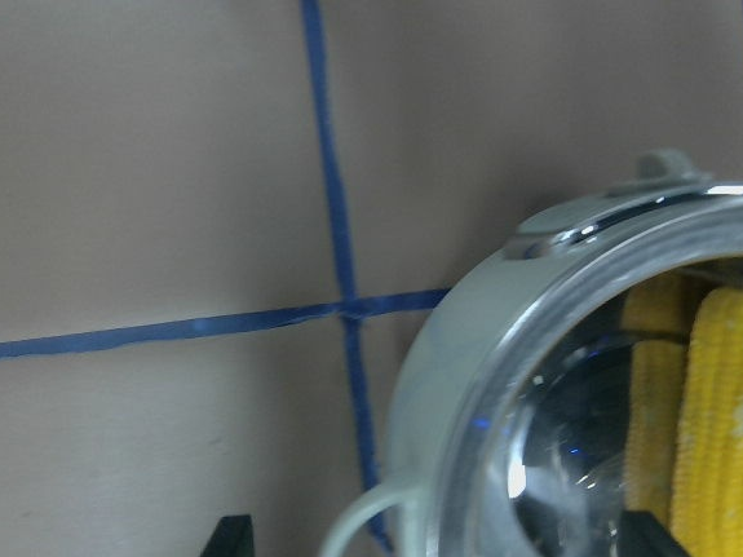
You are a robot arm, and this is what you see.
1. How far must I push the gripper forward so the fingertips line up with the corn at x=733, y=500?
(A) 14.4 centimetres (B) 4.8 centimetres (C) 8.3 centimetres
(C)
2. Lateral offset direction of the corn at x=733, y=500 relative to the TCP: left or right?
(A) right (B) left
(A)
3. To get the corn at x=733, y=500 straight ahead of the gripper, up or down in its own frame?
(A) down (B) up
(A)
